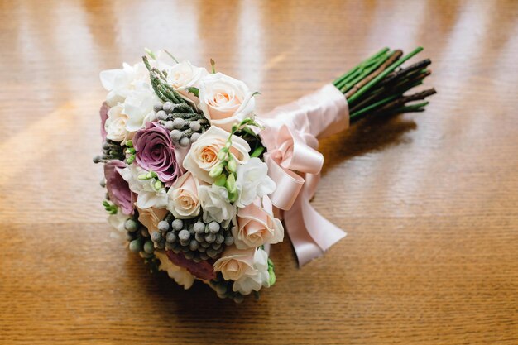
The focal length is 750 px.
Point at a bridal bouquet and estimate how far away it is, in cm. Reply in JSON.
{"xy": [230, 165], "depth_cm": 58.8}
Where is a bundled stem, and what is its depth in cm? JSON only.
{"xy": [385, 84], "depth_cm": 80.0}
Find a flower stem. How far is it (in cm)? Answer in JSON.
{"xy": [382, 75], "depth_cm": 79.4}
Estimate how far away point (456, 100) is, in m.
0.830
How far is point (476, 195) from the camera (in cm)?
78.2
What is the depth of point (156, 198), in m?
0.606
